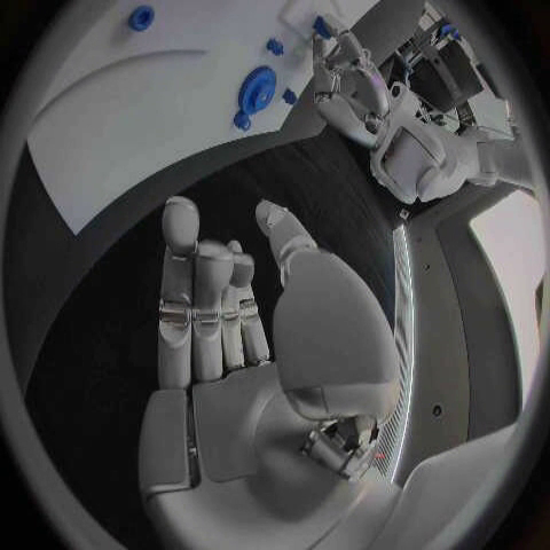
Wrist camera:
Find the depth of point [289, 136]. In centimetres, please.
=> roughly 40.0 cm
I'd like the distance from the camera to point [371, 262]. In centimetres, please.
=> roughly 123.6 cm
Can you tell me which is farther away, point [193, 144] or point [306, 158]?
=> point [306, 158]
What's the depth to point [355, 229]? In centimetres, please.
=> roughly 119.7 cm
